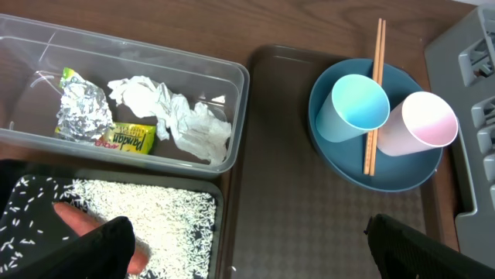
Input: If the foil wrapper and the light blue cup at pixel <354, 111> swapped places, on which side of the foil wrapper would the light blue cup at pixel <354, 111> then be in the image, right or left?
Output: Left
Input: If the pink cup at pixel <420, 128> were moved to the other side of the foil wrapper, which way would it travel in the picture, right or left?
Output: Left
